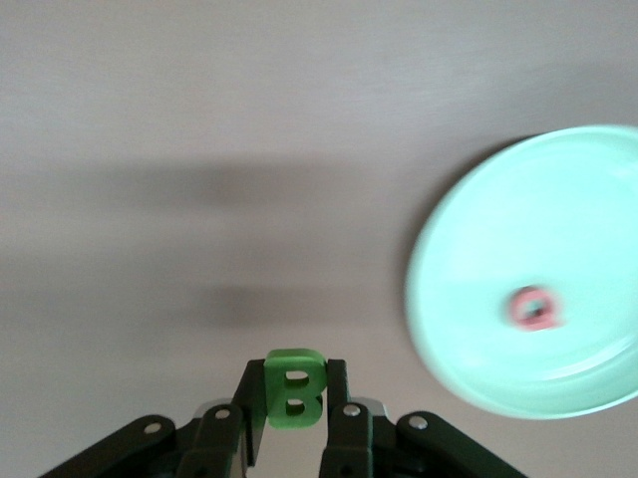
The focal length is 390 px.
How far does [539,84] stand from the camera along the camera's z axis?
237mm

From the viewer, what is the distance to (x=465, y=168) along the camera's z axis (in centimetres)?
25.1

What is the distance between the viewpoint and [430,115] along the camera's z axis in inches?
9.55

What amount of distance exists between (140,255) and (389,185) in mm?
178

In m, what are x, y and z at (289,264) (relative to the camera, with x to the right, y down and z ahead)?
(-0.022, 0.017, 0.270)

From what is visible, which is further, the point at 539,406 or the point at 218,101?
the point at 539,406

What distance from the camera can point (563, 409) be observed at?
0.271 meters

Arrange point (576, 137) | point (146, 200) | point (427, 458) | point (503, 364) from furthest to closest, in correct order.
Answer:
point (503, 364)
point (146, 200)
point (576, 137)
point (427, 458)

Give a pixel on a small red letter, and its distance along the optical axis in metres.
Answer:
(534, 309), 0.269 metres

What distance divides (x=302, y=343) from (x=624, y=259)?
231 millimetres

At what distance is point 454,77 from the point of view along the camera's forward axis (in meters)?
0.236

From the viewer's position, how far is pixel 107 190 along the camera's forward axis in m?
0.257

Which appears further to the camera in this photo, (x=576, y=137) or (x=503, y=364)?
(x=503, y=364)

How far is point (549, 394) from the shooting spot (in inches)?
10.89

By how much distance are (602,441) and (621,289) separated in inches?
5.31

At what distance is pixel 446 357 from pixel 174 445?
0.671 ft

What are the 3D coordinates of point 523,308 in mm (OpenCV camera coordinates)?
(141, 47, 268)

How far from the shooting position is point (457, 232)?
256 millimetres
